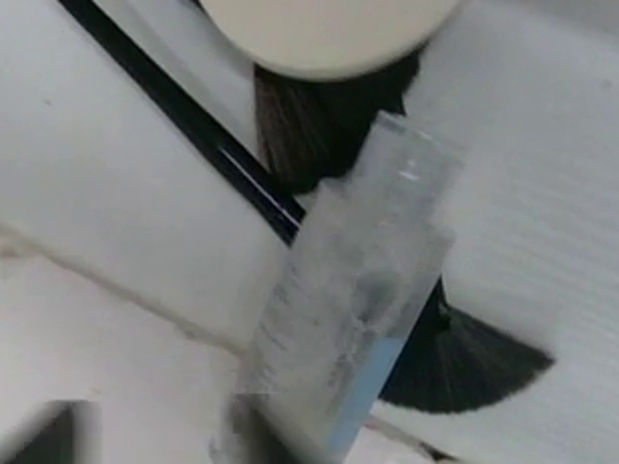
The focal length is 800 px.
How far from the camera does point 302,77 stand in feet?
0.814

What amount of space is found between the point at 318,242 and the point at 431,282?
3.7cm

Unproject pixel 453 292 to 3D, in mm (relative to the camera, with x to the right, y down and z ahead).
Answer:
(44, 19, 258)

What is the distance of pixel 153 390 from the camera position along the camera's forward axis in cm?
28.5

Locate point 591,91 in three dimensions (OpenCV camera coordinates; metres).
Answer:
(0.079, -0.039, 0.244)

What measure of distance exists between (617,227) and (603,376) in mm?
45

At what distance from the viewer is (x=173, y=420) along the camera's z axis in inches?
11.18

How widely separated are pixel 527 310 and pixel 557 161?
0.147 ft

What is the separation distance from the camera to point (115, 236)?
0.937 feet

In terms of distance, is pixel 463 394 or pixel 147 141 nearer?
pixel 463 394

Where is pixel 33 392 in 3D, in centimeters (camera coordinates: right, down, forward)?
(-10.9, 6.3, 29.8)

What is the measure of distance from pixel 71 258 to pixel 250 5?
11.6 cm

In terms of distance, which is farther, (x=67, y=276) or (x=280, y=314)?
(x=67, y=276)

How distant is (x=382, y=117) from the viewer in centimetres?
25.2

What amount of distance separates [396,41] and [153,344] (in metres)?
0.133

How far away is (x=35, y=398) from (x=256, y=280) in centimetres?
10.4

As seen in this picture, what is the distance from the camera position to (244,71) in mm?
268

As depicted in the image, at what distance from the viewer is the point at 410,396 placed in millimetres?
263

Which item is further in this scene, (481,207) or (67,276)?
(67,276)

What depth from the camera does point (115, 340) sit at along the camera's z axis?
287mm

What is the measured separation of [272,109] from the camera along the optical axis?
26.3 centimetres
